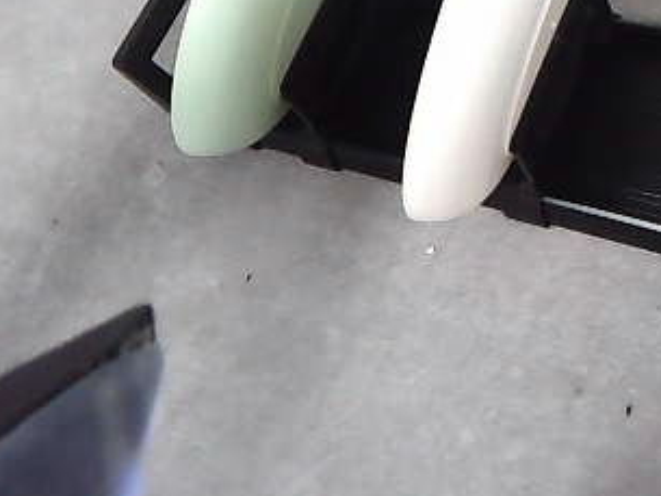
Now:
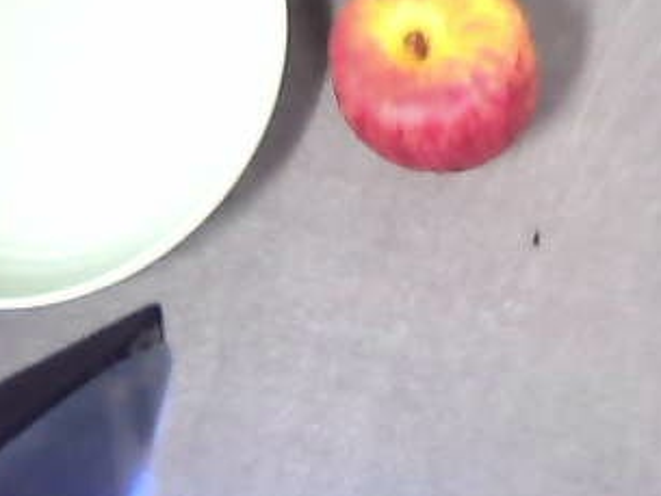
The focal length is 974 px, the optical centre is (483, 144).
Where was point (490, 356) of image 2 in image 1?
out of view
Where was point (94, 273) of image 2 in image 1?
out of view
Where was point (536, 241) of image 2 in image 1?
out of view
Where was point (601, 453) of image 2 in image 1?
out of view
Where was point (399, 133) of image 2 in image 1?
out of view
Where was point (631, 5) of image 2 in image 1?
out of view
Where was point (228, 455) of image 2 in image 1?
out of view
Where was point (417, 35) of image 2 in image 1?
out of view
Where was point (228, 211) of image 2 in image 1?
out of view
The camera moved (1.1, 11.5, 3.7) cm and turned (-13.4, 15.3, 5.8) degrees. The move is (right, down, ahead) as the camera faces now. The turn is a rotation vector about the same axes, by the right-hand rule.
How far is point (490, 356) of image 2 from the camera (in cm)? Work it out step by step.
Match in image 1: out of view, so can't triangulate
Depth ≈ 35.3 cm
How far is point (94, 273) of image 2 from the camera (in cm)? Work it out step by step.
Match in image 1: out of view, so can't triangulate
Depth ≈ 35.8 cm
